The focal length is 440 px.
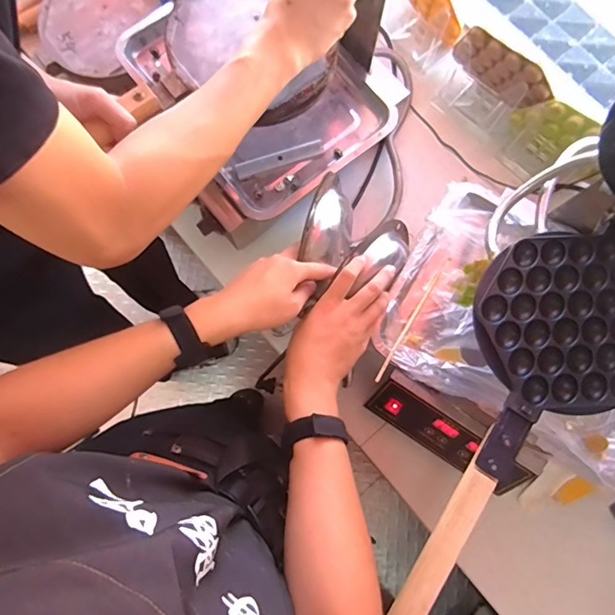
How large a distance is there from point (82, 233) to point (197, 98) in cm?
17.0

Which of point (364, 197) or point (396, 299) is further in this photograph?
point (364, 197)

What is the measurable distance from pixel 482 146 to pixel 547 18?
0.190 metres

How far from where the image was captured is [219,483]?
0.423 metres

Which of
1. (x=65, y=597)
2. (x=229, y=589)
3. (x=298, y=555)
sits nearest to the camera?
(x=65, y=597)

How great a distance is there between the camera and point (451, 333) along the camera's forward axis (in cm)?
56.2

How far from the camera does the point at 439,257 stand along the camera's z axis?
589 mm

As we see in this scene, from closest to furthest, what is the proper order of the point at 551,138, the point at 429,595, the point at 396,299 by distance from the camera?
the point at 429,595 < the point at 396,299 < the point at 551,138

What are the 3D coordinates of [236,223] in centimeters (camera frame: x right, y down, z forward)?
(-9.6, -11.5, 60.4)

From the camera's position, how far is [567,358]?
1.495 ft

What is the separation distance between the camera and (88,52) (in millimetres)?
703

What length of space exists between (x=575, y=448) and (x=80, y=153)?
590 mm

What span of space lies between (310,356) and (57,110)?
11.98 inches

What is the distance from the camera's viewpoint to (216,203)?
1.965ft

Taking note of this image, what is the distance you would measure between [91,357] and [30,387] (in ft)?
0.166

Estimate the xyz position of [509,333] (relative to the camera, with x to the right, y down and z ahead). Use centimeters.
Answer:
(21.0, 2.7, 46.1)

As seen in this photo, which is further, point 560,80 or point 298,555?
point 560,80

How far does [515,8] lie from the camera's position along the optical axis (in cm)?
59.6

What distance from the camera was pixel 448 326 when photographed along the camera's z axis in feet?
1.861

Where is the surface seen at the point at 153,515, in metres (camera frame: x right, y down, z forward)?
(-0.099, 0.134, 0.287)

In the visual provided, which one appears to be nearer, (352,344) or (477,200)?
(352,344)

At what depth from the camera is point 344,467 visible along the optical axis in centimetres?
40.6

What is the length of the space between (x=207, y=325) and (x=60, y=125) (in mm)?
207
